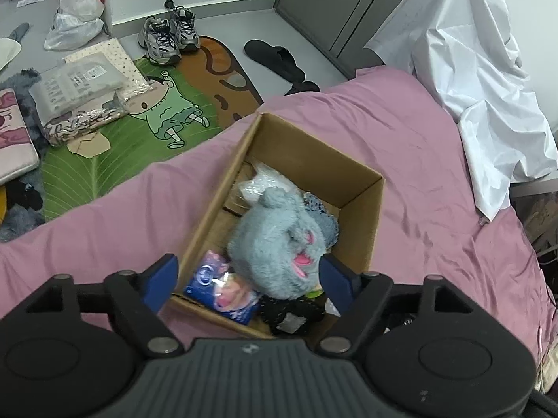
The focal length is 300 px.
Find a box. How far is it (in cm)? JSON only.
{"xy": [350, 189], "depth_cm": 32.2}
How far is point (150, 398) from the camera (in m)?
0.042
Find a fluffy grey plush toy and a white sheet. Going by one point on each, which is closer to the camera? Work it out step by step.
Fluffy grey plush toy: pixel (277, 243), depth ≈ 23.7 cm
White sheet: pixel (447, 34), depth ≈ 50.3 cm
Depths: 23.7 < 50.3
Closer to the camera: fluffy grey plush toy
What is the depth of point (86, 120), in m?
0.757
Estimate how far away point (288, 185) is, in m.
0.322
